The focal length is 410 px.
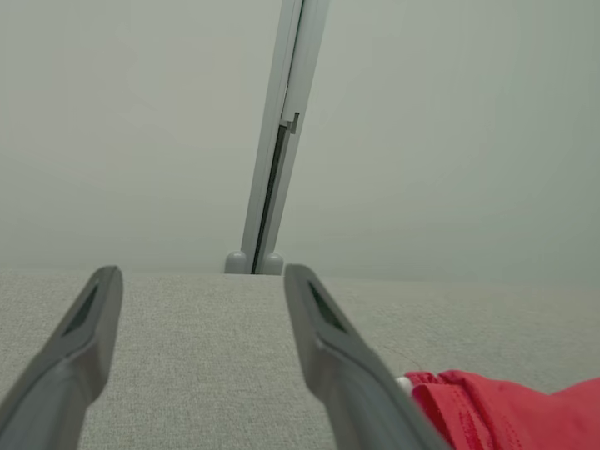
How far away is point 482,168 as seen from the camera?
2.817 ft

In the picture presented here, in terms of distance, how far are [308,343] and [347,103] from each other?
0.680 meters

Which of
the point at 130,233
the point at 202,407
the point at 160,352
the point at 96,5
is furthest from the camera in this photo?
the point at 130,233

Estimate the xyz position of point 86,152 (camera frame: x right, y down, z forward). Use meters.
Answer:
(-0.339, -0.118, 0.610)

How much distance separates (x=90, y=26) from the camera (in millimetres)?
549

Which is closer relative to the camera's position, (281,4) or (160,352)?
(160,352)

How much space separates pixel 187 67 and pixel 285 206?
0.292m

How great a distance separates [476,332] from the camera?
420 millimetres

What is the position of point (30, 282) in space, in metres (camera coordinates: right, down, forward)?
(-0.251, 0.053, 0.341)

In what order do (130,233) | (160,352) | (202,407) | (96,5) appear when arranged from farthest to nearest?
(130,233) → (96,5) → (160,352) → (202,407)

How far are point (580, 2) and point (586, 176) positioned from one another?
1.096ft

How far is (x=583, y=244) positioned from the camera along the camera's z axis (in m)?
1.022

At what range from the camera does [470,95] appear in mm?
789

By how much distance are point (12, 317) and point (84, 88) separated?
0.418m

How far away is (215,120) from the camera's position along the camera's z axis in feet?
2.167

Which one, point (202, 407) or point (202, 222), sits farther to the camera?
point (202, 222)

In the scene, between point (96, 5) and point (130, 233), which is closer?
point (96, 5)

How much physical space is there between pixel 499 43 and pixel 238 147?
0.469m

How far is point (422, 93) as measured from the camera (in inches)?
29.94

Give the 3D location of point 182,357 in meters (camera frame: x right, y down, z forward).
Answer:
(-0.083, 0.096, 0.281)

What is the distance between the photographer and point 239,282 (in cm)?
42.4

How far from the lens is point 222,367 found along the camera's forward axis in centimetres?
28.2

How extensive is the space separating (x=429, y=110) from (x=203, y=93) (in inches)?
15.49
